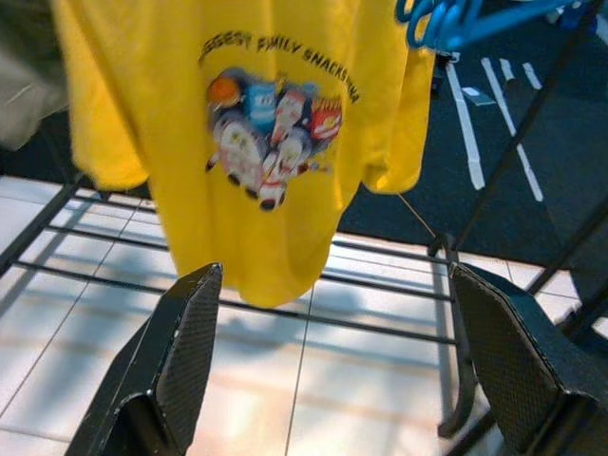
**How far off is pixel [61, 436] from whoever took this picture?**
About 69.7 centimetres.

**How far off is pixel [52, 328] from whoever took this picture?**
About 84.2 centimetres.

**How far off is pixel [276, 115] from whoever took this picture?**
About 43.2 centimetres.

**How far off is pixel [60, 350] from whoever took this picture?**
About 80.8 centimetres.

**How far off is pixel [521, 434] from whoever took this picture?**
About 7.8 centimetres.

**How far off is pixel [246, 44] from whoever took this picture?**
About 38.3 centimetres.

